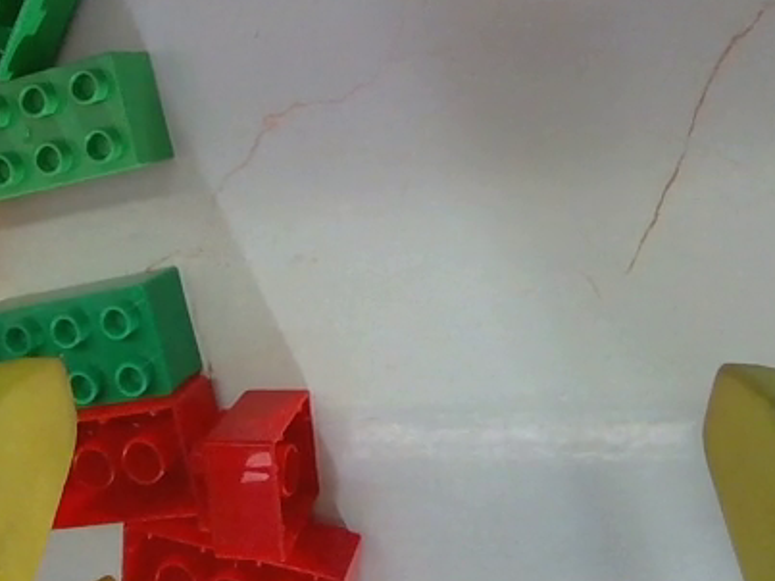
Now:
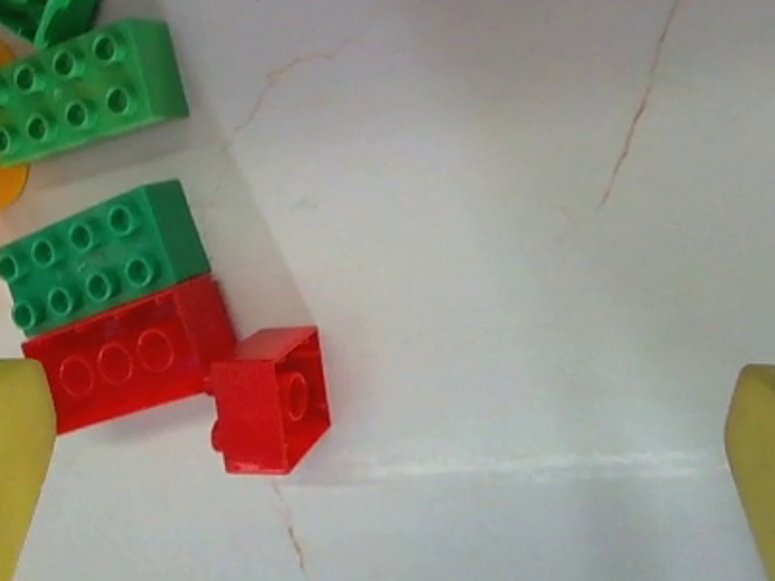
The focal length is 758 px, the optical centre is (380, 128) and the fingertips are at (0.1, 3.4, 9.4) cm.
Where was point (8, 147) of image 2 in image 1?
out of view
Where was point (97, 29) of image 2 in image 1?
[71, 61]
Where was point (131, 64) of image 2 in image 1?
[115, 106]
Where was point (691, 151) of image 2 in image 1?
[722, 222]
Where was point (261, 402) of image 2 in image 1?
[255, 483]
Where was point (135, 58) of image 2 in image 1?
[119, 100]
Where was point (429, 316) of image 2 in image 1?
[435, 382]
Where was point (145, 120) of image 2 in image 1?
[127, 167]
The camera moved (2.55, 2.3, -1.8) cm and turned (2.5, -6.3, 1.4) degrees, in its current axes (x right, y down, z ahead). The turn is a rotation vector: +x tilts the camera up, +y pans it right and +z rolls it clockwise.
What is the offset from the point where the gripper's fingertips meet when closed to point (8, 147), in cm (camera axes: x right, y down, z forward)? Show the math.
Same point in image 1: out of view, so can't triangulate
Depth by eye ≈ 23.6 cm
Right of the camera = (x − centre x) × depth / focal length = (8 − 380) × 23.6 / 758 = -11.6 cm
Down from the camera = (y − centre y) × depth / focal length = (147 − 128) × 23.6 / 758 = 0.6 cm
Offset = (right, down, depth) − fingertips = (-11.6, 0.6, 23.6) − (0.1, 3.4, 9.4) = (-11.7, -2.8, 14.2) cm
Between the fingers? no
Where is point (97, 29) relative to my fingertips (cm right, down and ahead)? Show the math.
Same point in image 1: (71, 61)
Lens distortion: small
Without the rotation = (71, 61) rotated by (-2.5, 6.3, -1.4) degrees = (164, 102)
Disparity in y = 102 − 29 = 73 px
Pixels from centre = 102 − 128 = -26 px
Depth = (focal length × move down − pixels from centre × move ahead) / disparity = (758 × 2.3 − (-26) × (-1.8)) / 73 = (1743.4 − 46.8) / 73 = 1696.6 / 73 = 23.2 cm
Right of the camera = (x − centre x) × depth / focal length = (97 − 380) × 23.2 / 758 = -8.7 cm
Down from the camera = (y − centre y) × depth / focal length = (29 − 128) × 23.2 / 758 = -3.0 cm
Offset = (right, down, depth) − fingertips = (-8.7, -3.0, 23.2) − (0.1, 3.4, 9.4) = (-8.8, -6.4, 13.8) cm
Between the fingers? no
